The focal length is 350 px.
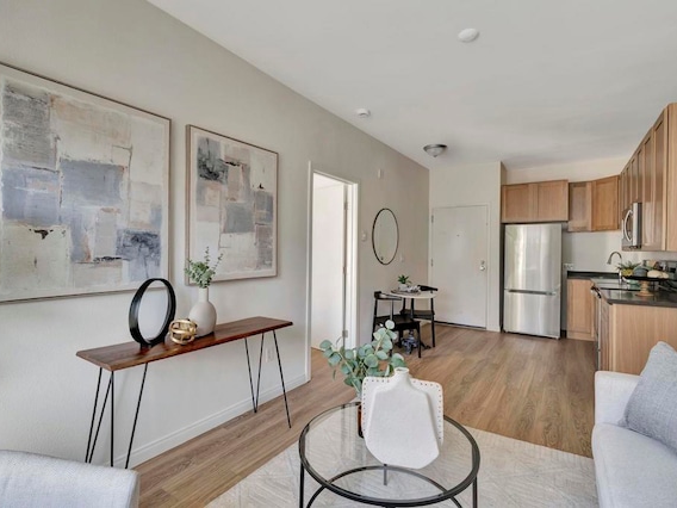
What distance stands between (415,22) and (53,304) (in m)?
2.40

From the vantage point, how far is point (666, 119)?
2108 mm

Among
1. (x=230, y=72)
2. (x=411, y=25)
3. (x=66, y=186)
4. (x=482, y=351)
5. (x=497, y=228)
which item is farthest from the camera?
(x=497, y=228)

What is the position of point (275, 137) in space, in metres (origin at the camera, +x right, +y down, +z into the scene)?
(-0.49, -0.92, 2.82)

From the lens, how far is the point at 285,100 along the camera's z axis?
291 cm

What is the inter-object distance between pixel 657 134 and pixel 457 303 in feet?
11.3

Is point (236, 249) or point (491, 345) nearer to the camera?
point (236, 249)

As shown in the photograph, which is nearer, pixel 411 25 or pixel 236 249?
pixel 411 25

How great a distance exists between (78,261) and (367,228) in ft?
9.21

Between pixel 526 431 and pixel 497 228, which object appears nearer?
pixel 526 431

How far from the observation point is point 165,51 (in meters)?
2.09

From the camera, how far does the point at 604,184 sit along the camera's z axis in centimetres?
458

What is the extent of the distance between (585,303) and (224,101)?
16.2 ft

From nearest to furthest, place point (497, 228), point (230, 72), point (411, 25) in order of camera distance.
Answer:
point (411, 25)
point (230, 72)
point (497, 228)

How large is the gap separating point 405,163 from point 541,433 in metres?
3.58

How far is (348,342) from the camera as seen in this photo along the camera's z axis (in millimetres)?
3885

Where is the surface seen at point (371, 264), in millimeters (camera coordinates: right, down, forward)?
(391, 118, 4121)

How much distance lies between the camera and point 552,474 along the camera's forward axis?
6.06 feet

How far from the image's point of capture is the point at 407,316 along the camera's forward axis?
4.20m

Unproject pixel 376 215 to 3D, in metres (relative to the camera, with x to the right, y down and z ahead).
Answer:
(0.46, -0.46, 4.20)

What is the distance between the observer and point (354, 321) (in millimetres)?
3845

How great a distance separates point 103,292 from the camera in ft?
6.01

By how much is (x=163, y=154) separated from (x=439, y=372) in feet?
9.68
